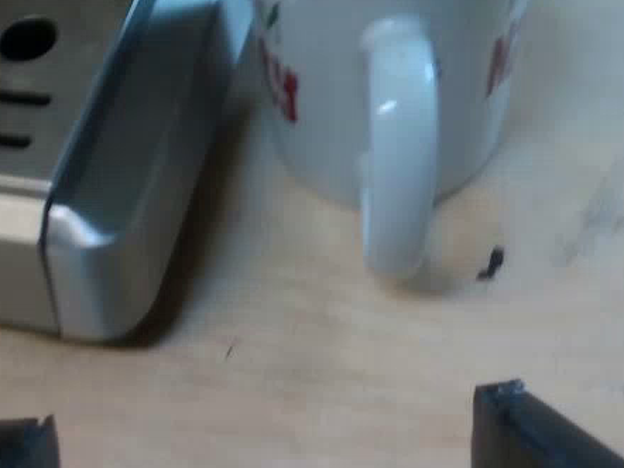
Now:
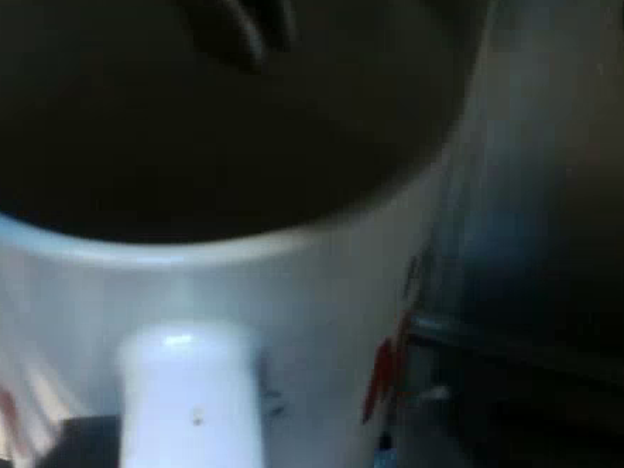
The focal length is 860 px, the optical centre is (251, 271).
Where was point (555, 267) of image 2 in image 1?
out of view
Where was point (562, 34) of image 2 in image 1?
out of view
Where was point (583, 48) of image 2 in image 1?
out of view
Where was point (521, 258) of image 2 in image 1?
out of view
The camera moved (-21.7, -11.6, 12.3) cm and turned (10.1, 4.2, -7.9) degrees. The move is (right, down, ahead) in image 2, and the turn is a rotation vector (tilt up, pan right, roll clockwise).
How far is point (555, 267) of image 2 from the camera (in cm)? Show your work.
Match in image 1: out of view, so can't triangulate
Depth by eye ≈ 18.6 cm
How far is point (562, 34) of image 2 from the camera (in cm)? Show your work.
Match in image 1: out of view, so can't triangulate
Depth by eye ≈ 14.7 cm
